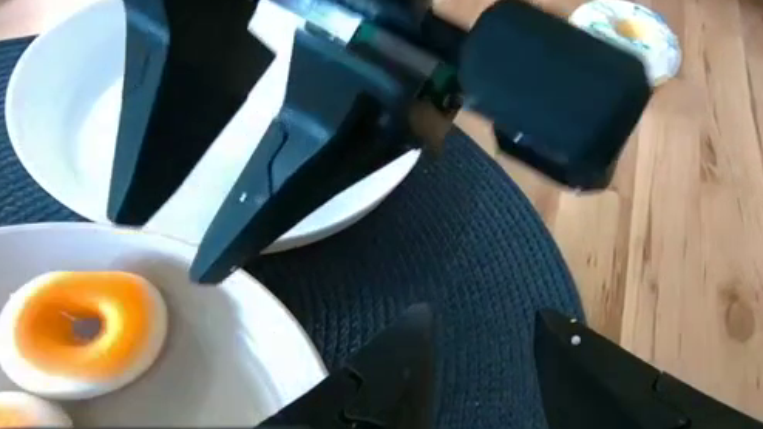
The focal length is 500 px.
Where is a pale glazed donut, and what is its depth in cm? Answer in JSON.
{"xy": [62, 364], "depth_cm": 16.3}
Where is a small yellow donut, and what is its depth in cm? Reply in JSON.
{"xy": [10, 409], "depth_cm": 15.4}
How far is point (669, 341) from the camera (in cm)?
25.0
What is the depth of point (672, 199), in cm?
30.8
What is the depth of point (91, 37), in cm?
25.7
